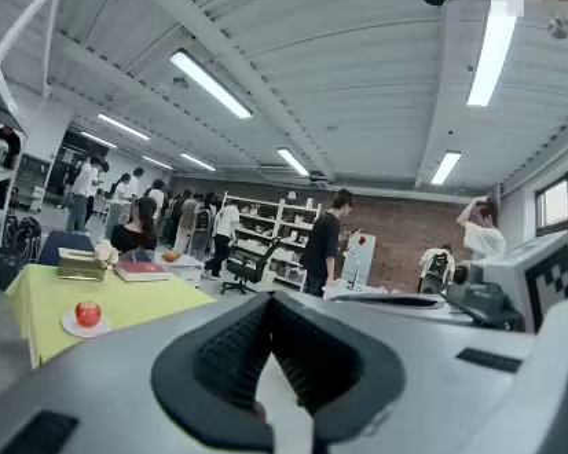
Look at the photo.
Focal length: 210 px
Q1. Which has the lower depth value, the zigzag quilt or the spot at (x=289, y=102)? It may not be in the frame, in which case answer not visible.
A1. not visible

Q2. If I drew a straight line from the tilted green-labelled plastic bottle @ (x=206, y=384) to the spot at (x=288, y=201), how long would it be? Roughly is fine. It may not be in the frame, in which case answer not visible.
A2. not visible

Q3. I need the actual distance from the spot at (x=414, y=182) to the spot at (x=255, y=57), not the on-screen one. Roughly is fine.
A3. 4.3m

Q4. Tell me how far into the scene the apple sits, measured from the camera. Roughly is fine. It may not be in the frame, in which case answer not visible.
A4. 0.4m

